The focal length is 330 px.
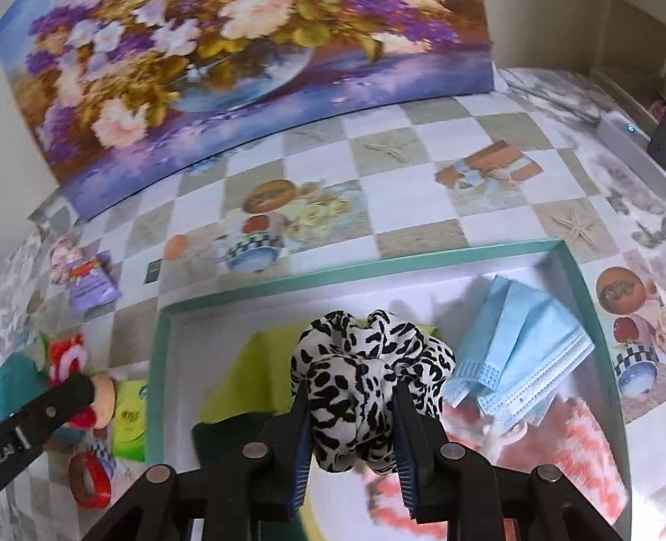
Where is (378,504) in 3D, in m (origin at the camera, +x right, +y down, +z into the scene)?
(0.023, 0.127, 0.142)

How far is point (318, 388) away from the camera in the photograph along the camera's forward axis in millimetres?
95

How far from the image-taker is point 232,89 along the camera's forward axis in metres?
0.304

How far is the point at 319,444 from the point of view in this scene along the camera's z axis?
9.2 centimetres

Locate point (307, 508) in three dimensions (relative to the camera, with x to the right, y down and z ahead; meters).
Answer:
(-0.017, 0.135, 0.149)

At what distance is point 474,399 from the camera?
0.470 feet

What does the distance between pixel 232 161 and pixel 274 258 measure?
0.159 m

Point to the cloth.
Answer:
(243, 381)

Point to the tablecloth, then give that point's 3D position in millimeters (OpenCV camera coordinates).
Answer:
[396,175], at (54, -82, 267)

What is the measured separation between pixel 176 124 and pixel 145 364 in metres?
0.266

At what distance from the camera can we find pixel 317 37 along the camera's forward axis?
0.274 m

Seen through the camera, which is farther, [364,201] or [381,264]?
[364,201]

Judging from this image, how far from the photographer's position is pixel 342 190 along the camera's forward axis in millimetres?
272

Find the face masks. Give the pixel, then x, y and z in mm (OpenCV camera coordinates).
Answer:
(512, 348), at (93, 39, 146)

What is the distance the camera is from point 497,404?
0.140 meters

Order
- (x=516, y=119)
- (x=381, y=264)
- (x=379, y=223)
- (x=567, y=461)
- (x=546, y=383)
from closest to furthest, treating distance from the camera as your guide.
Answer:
(x=567, y=461) → (x=546, y=383) → (x=381, y=264) → (x=379, y=223) → (x=516, y=119)

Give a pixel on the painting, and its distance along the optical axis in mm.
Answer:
(237,38), 266 mm

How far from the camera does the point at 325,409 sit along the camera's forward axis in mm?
91

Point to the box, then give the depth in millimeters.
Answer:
(359,270), 200 millimeters

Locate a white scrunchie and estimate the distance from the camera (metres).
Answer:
[370,375], 0.099 metres

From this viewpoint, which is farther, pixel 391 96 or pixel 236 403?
pixel 391 96

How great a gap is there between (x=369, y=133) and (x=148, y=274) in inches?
10.28

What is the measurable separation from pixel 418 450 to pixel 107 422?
279mm
